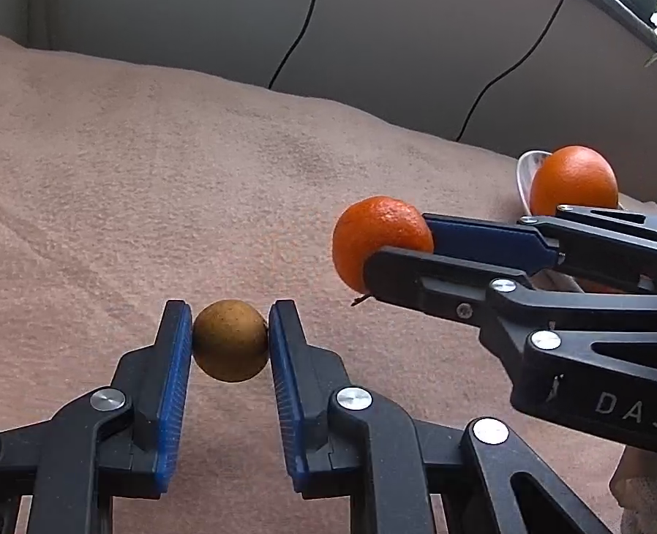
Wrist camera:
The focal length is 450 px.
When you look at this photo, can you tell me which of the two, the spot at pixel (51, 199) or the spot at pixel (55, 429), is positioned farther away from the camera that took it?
The spot at pixel (51, 199)
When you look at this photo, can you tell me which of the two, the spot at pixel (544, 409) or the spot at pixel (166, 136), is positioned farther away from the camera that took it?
The spot at pixel (166, 136)
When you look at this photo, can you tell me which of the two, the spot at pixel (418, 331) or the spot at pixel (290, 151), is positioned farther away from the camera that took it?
The spot at pixel (290, 151)
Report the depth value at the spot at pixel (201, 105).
25.4 centimetres
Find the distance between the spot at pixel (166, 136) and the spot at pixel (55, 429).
19.5 centimetres
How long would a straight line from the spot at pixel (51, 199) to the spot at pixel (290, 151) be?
14.1 centimetres
